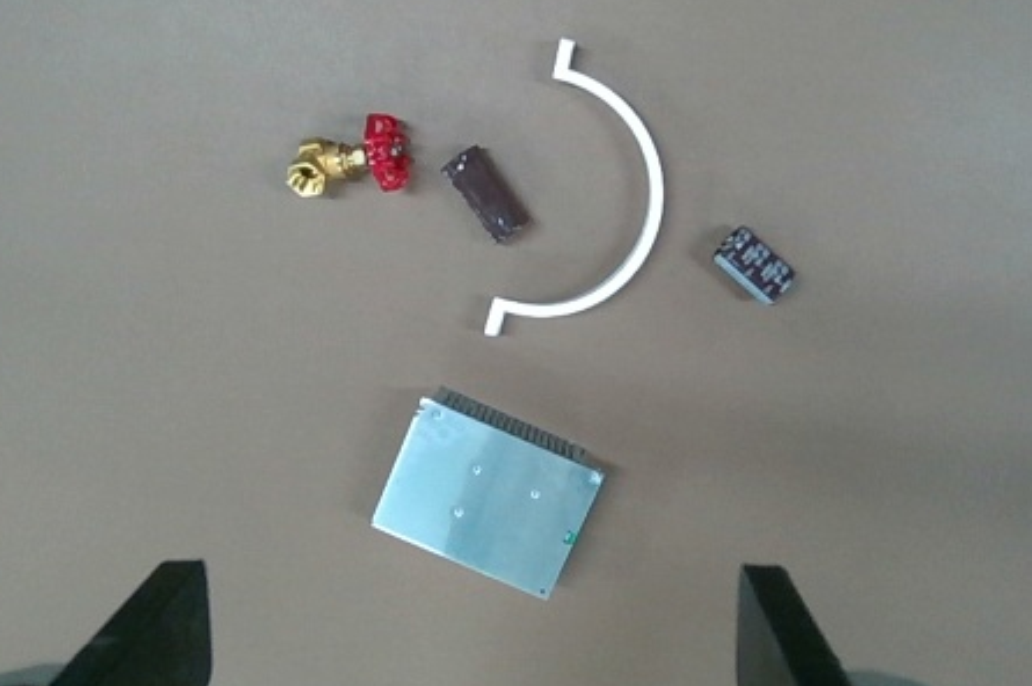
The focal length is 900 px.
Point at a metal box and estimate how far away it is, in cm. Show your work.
Location: (492, 499)
Endpoints: (399, 454), (580, 531)
Apparent span = sqrt((580 - 399)^2 + (531 - 454)^2) = 197 px
Actual span: about 13.1 cm
Distance = focal length * actual span / apparent span = 900 * 13.1 / 197 = 59.8 cm
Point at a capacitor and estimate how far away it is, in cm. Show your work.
Location: (488, 193)
Endpoints: (457, 153), (520, 236)
Apparent span = sqrt((520 - 457)^2 + (236 - 153)^2) = 104 px
Actual span: about 6.7 cm
Distance = focal length * actual span / apparent span = 900 * 6.7 / 104 = 58.0 cm
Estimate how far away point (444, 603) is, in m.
0.649
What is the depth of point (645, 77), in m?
0.589
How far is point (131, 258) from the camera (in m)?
0.629
